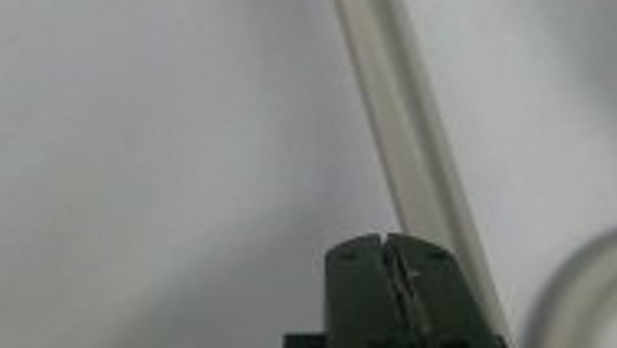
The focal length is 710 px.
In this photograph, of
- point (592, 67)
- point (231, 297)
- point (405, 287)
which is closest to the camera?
point (405, 287)

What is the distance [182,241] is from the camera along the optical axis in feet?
0.437

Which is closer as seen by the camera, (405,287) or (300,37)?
(405,287)

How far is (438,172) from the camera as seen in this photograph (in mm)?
137

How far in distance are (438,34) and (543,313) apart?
60mm

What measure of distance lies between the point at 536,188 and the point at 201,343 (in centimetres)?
7.2

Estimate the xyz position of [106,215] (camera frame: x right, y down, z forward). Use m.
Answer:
(-0.038, 0.008, 0.133)

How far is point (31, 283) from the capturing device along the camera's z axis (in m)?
0.129

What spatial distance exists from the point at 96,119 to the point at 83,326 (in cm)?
3.9

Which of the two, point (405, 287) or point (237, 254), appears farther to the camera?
point (237, 254)

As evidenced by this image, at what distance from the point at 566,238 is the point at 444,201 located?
28 millimetres

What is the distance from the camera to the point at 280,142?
0.140 meters

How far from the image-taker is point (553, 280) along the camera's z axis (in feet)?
0.443

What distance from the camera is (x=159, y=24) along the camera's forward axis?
145 millimetres

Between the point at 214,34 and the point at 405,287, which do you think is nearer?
the point at 405,287

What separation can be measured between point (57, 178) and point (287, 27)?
0.176ft

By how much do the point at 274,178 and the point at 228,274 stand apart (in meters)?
0.020

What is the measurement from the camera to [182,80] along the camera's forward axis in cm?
14.2

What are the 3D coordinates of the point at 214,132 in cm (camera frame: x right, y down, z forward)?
(-1.8, -0.8, 14.0)

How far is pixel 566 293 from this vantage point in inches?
5.22

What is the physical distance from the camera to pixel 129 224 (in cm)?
13.3

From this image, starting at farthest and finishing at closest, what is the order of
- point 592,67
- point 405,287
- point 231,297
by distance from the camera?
point 592,67, point 231,297, point 405,287

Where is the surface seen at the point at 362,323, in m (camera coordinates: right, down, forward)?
(0.006, 0.017, 0.082)
